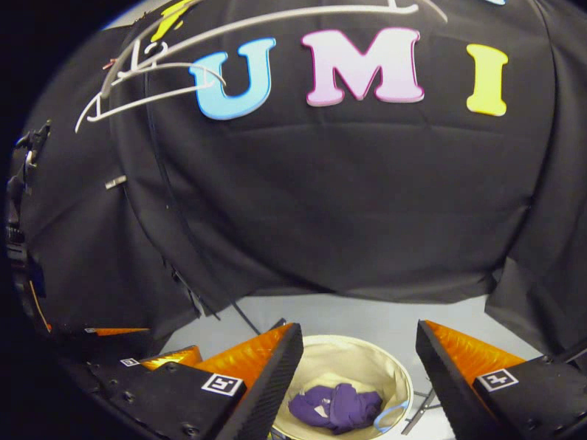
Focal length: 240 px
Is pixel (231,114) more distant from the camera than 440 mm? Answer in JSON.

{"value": true}

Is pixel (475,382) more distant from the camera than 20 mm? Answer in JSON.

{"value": true}

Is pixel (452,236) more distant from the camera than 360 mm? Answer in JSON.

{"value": true}

